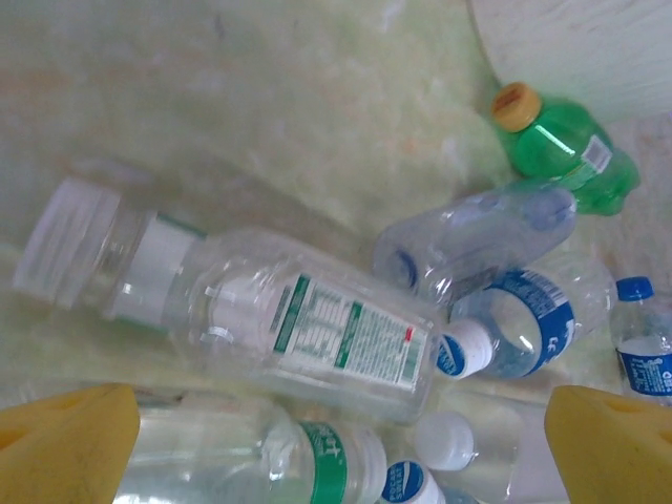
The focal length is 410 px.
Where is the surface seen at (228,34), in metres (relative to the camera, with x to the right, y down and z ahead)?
(-0.053, -0.107, 0.201)

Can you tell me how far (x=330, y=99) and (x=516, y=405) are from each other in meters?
0.212

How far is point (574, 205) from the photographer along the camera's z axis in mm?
304

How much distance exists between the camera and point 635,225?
19.18 inches

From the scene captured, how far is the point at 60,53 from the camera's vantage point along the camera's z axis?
0.160 metres

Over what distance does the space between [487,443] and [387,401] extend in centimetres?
9.6

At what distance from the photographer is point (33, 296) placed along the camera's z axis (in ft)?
0.497

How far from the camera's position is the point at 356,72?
24.7 centimetres

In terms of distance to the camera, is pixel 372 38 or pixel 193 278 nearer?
pixel 193 278

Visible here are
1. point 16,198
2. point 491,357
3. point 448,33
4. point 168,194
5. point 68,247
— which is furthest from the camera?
point 448,33

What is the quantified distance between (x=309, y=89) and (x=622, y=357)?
1.398 feet

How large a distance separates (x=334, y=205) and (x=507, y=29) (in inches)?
7.78

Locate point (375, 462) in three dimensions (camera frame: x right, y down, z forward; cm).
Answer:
(1.8, 9.7, 18.9)

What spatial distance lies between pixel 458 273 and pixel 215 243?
131 millimetres

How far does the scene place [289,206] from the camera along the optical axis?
21.6 centimetres

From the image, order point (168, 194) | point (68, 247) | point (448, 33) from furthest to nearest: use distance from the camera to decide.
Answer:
1. point (448, 33)
2. point (168, 194)
3. point (68, 247)

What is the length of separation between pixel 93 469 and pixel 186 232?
0.082 m

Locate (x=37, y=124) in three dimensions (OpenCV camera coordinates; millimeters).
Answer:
(-113, -48, 155)

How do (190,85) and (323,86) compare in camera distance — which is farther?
(323,86)

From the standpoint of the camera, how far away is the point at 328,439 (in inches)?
7.14

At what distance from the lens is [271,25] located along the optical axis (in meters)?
0.215

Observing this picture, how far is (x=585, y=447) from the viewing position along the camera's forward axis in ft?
0.263

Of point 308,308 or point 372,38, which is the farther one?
point 372,38
